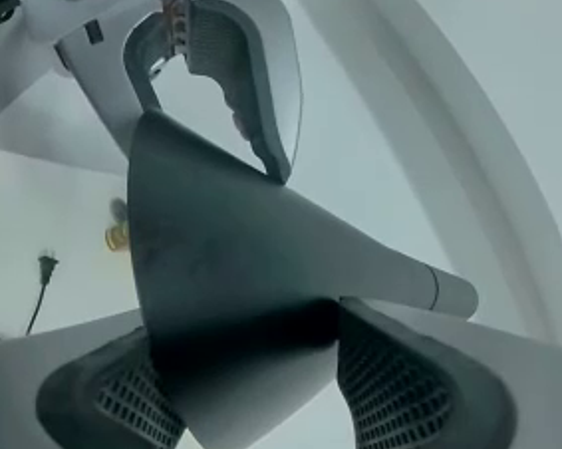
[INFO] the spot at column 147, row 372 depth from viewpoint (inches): 3.3
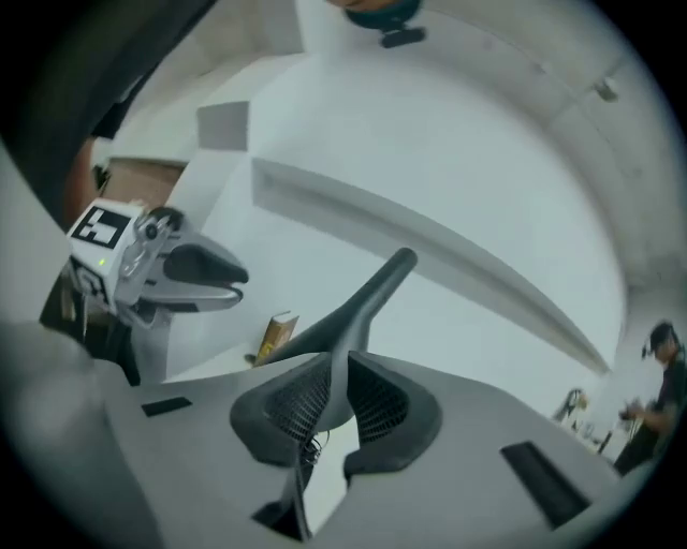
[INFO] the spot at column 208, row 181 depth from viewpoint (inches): 20.1
